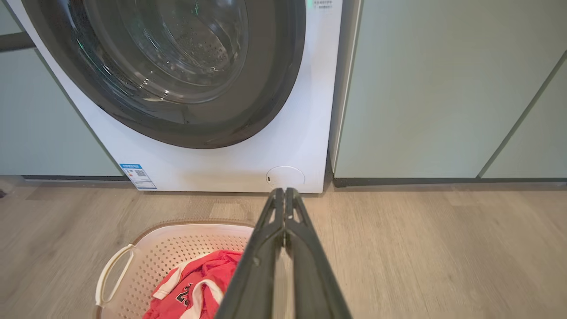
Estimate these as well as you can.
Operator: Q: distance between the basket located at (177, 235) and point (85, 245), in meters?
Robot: 0.360
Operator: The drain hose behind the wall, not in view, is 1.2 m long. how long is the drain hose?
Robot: 1.2 m
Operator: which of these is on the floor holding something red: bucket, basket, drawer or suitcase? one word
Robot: Basket
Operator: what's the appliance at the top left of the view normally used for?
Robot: Washing clothes
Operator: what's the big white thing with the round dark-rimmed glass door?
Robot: It's a front-loading washing machine.
